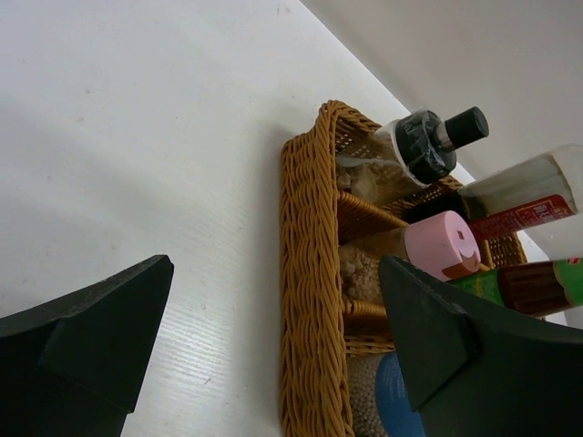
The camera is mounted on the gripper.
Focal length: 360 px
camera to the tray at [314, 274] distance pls 24.5cm
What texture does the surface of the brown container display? It displays a woven, wicker-like texture.
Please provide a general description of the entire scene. A brown wicker basket divided into compartments rests on a pale surface at the right side of the view. It holds several containers, including a clear one with a black top and others with pink, red, green and blue parts. Two dark gripper fingers extend into the lower part of the view, and the surface to the left is largely empty.
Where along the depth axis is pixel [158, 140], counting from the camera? 25.9cm
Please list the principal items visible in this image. The image shows a brown wicker basket, several bottles or jars with coloured parts inside it, a pale surface, and two dark gripper fingers.
